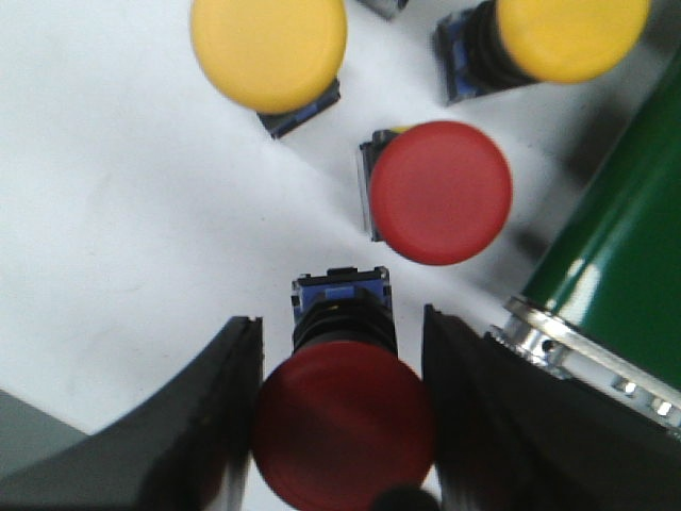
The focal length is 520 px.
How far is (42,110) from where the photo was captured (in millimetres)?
200

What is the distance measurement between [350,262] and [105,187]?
0.331ft

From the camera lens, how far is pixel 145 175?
20.6 centimetres

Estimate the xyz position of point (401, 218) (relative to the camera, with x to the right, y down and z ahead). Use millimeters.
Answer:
(16, -3, 138)

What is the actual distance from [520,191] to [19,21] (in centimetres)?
20.4

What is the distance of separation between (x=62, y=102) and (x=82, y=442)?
6.57 inches

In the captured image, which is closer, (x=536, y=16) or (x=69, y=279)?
(x=536, y=16)

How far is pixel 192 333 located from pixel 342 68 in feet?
0.402

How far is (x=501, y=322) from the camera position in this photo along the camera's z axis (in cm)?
22.2

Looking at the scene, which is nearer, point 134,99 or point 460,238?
point 460,238

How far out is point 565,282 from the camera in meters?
0.151

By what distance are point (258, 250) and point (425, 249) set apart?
92mm

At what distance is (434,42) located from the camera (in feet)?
0.673

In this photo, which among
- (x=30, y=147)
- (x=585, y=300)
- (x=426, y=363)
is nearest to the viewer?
(x=426, y=363)

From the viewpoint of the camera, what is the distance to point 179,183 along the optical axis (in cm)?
20.7

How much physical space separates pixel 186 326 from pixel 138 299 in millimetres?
22

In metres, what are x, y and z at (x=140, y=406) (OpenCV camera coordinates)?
(-0.031, 0.027, 0.081)

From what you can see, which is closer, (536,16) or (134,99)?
(536,16)

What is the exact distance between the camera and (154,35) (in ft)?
0.652

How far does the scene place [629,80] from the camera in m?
0.211

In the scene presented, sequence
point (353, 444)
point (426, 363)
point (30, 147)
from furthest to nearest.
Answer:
1. point (30, 147)
2. point (426, 363)
3. point (353, 444)

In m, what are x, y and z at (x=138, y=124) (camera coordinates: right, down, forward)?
(-0.078, -0.042, 0.203)

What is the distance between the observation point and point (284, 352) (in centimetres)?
21.9
